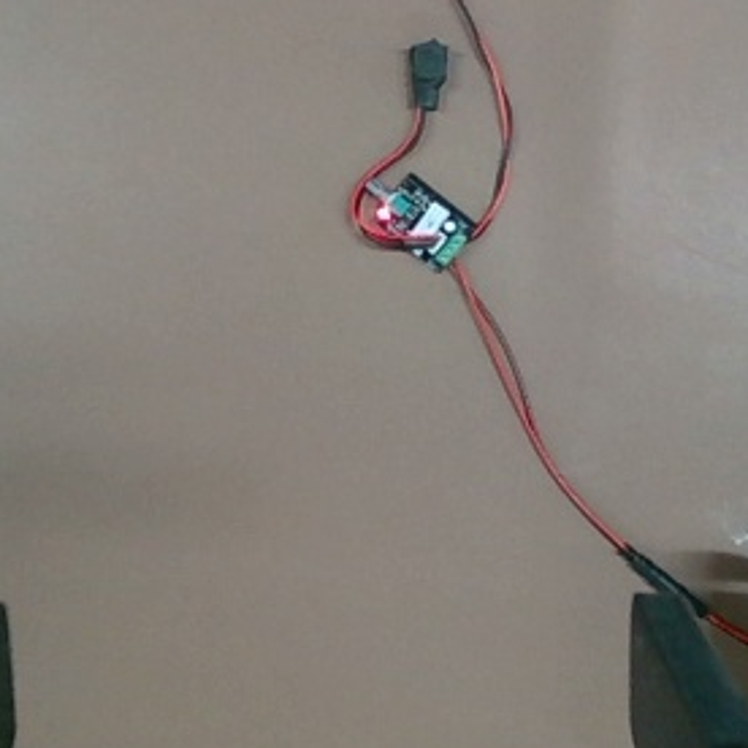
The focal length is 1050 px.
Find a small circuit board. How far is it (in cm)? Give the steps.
Location: (424, 215)
Edges: (390, 193), (460, 253)
Span in pixels = √((460 − 390)² + (253 − 193)²) = 92 px
Physical span ≈ 5.2 cm
Depth = focal length × physical span / span in pixels = 1050 × 5.2 / 92 = 59.3 cm
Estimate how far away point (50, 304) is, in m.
0.59
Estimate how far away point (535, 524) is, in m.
0.60
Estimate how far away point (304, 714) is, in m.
0.59
